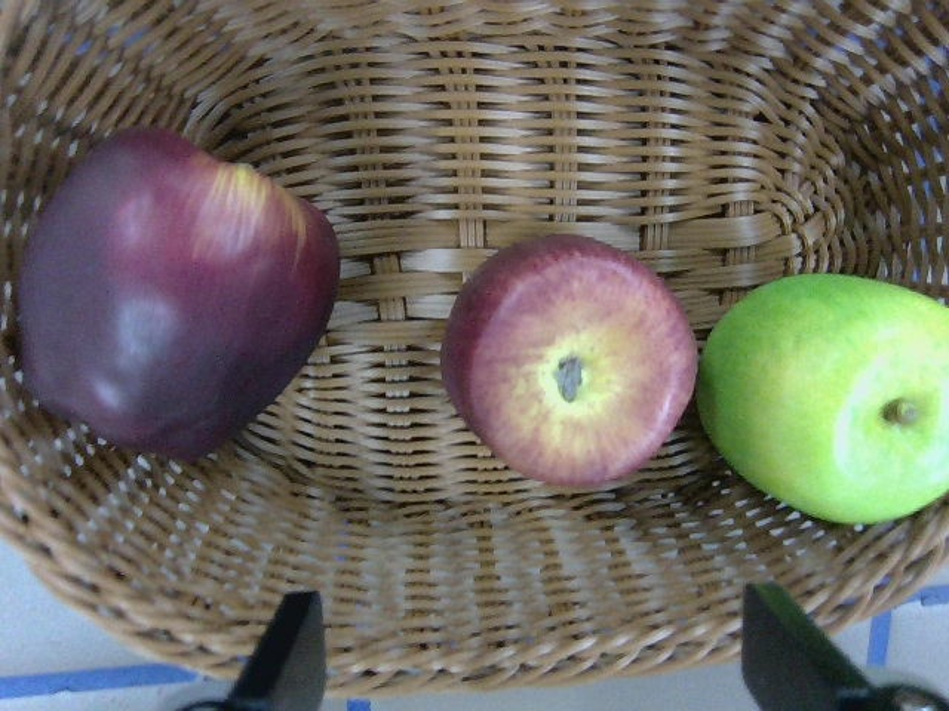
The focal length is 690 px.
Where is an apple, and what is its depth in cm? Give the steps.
Position in the image: (571, 354)
Edge pixels: (478, 268), (659, 448)
Size in the image = √((659 − 478)² + (448 − 268)²) = 255 px
Real size ≈ 7.5 cm
Depth = focal length × real size / size in the image = 690 × 7.5 / 255 = 20.3 cm
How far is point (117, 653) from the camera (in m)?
0.267
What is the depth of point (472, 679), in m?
0.216
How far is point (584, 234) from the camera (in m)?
0.247
